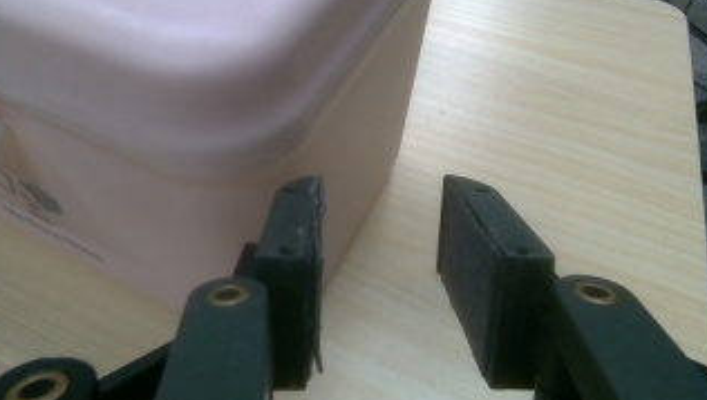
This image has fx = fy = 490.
The camera is separated from the surface at column 381, row 94 by 18.8 centimetres.
The surface at column 57, row 220 appears at a camera distance of 19.5 centimetres.
From the surface at column 696, row 54 to the surface at column 175, row 135 it is 174.5 centimetres.
The actual distance between the surface at column 558, row 253 and the surface at column 475, row 237 is close to 18.7 centimetres.
The surface at column 330, row 155 sits 15.9 centimetres from the camera.
The surface at column 558, row 253 has a depth from the camera of 24.9 centimetres.
The 3D distance between the surface at column 330, row 155 and the surface at column 381, row 94 comes to 4.3 centimetres.
The estimated depth of the surface at column 696, row 54 from the camera is 143.9 centimetres.
